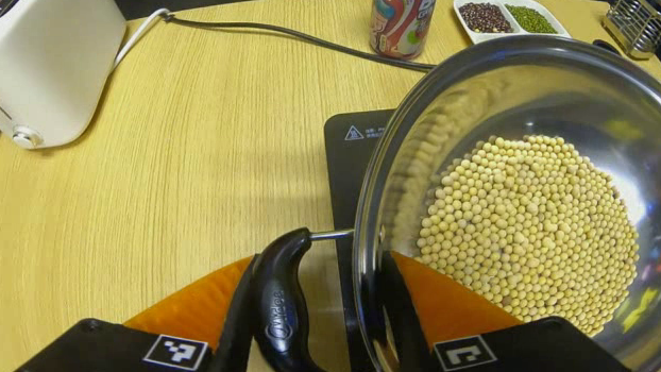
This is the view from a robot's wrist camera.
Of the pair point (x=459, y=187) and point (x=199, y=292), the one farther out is point (x=459, y=187).
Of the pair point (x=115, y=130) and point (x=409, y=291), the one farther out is point (x=115, y=130).
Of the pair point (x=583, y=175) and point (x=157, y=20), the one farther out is point (x=157, y=20).
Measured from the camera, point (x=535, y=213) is 184 millimetres away.
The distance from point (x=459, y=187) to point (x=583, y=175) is 97 millimetres.
